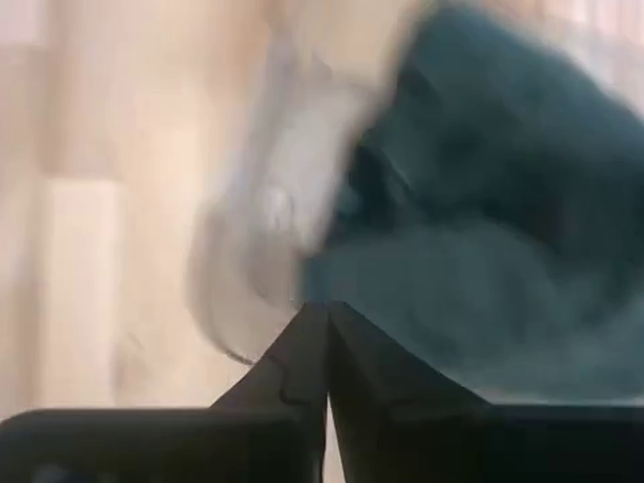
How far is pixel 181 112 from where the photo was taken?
252 mm

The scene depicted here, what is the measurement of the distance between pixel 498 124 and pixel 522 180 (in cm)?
3.7

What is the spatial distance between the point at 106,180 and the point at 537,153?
0.847 feet

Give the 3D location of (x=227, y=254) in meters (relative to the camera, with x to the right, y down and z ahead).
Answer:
(-0.057, 0.008, 0.256)

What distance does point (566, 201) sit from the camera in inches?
10.86

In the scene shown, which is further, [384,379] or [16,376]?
[16,376]

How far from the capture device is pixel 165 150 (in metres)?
0.251

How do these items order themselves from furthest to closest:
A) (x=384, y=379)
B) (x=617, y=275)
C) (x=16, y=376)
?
(x=617, y=275) > (x=16, y=376) > (x=384, y=379)

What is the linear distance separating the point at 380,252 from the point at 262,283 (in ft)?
0.238

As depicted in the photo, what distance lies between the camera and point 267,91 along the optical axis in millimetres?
258

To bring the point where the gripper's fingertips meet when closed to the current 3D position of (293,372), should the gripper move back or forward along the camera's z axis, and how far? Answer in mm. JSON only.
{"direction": "back", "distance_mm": 42}

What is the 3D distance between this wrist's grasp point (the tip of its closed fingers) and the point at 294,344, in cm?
3.2

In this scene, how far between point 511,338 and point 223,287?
0.565 ft

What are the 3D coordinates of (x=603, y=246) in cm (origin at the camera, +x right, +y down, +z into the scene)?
(16.9, 0.3, 27.6)

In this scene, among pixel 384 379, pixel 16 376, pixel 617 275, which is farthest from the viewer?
pixel 617 275

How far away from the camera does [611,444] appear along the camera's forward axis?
0.124 ft

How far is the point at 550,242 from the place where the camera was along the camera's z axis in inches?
10.87

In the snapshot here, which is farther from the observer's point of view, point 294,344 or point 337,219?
point 337,219

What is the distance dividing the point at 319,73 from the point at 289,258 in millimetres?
112

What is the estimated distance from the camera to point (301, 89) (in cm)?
26.1

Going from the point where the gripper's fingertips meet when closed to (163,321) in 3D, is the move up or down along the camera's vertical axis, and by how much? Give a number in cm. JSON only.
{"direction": "down", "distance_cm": 2.8}

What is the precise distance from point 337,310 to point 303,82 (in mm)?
196

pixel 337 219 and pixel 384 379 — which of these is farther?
pixel 337 219

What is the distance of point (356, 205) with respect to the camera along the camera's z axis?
0.870 ft

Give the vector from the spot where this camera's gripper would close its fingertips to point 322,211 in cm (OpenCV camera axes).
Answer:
(-0.2, -3.7, 15.3)

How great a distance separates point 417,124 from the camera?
0.269 m

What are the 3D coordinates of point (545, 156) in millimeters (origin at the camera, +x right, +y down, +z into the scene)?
(134, -52, 275)
